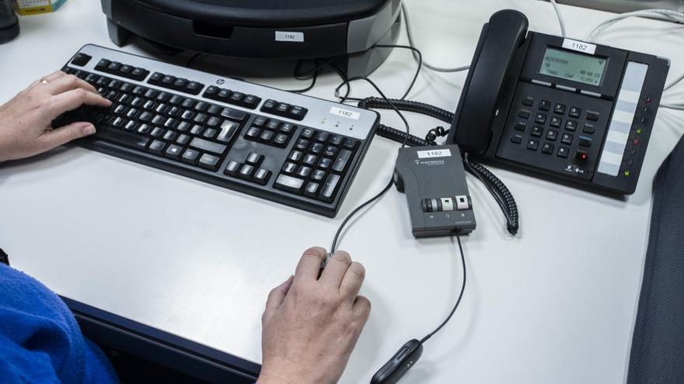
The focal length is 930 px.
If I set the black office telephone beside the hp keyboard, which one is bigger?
the hp keyboard
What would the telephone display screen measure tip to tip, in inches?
3.0 inches
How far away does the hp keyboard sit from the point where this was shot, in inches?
46.0 inches
